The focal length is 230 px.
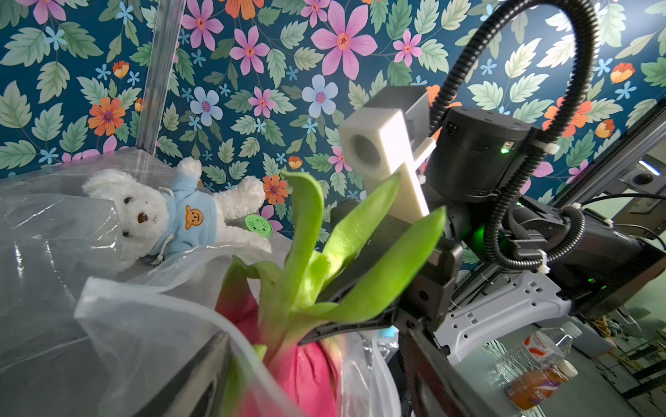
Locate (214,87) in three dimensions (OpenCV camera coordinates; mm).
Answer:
(-270, -287, 583)

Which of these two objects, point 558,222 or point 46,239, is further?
point 558,222

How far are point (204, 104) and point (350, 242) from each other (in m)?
0.623

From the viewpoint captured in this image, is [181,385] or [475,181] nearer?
[181,385]

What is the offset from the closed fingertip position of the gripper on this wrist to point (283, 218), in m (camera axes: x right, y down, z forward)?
(-0.118, -0.025, 0.619)

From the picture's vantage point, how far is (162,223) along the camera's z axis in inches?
14.59

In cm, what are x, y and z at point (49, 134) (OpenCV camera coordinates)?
(-50.4, -13.1, 42.9)

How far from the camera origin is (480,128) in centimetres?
16.3

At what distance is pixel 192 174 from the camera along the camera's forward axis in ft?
1.452

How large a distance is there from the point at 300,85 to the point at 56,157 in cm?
51.6

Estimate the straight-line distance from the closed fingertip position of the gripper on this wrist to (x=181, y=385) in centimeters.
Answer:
5.0

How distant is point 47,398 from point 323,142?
58.3cm

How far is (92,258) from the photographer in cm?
22.9

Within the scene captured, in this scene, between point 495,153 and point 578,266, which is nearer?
point 495,153

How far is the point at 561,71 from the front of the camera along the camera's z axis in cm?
48.8

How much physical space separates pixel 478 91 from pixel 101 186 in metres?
0.736

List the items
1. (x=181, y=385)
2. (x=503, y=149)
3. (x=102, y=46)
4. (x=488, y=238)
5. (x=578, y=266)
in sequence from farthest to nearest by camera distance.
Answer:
(x=102, y=46) → (x=578, y=266) → (x=488, y=238) → (x=503, y=149) → (x=181, y=385)

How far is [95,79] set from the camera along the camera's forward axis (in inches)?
18.02

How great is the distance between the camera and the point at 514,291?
14.47 inches

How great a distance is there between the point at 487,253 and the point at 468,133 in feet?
0.339

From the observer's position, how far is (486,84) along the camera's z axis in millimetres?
515

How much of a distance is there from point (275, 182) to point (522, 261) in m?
0.569

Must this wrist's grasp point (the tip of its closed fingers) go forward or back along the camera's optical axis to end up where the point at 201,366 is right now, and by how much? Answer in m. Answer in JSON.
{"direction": "back", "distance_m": 0.022}

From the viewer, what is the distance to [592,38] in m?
0.130

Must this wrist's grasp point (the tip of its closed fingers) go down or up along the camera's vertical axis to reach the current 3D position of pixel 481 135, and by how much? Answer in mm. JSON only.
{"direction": "up", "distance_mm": 99}

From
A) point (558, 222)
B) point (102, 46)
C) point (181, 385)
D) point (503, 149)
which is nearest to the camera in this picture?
point (181, 385)

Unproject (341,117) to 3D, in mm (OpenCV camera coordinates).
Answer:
(49, -213, 578)
